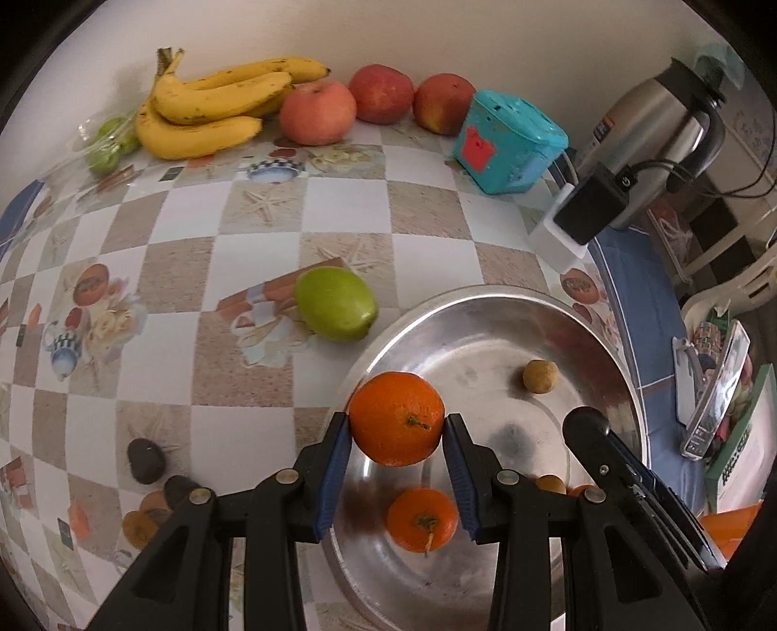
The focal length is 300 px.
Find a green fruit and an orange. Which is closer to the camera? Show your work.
Green fruit: pixel (335, 303), depth ≈ 14.9 cm
Orange: pixel (397, 412), depth ≈ 10.6 cm
Comparison: 10.6 < 14.9
Closer: orange
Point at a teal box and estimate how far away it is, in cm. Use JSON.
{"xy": [505, 145], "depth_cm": 19.6}
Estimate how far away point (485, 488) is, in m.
0.07
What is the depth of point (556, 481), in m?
0.15
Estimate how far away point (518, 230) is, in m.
0.24
